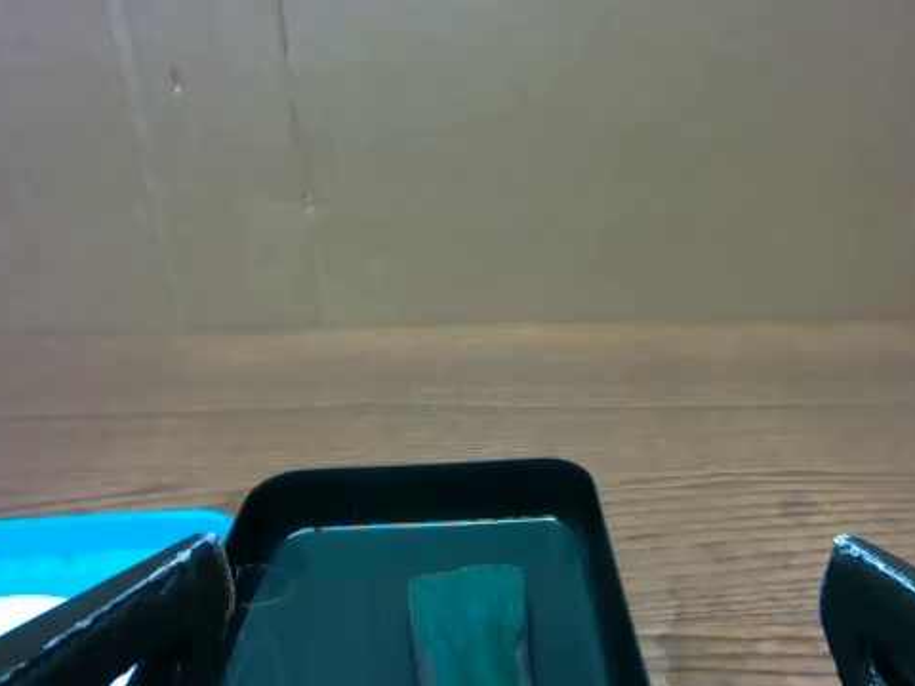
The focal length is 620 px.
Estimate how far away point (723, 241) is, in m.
0.611
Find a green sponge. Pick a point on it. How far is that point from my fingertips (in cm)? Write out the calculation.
Where the fingertips would meet: at (521, 567), depth: about 9.5 cm
Green sponge: at (466, 601), depth: about 27.7 cm
Ahead = object depth - fingertip depth = 27.7 - 9.5 = 18.2 cm
Right of the fingertips: about -2.5 cm
Down from the fingertips: about 8.2 cm
Straight-line distance = sqrt(ahead^2 + right^2 + down^2) = sqrt(18.2^2 + (-2.5)^2 + 8.2^2) = 20.1 cm
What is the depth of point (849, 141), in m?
0.576
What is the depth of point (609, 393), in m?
0.509
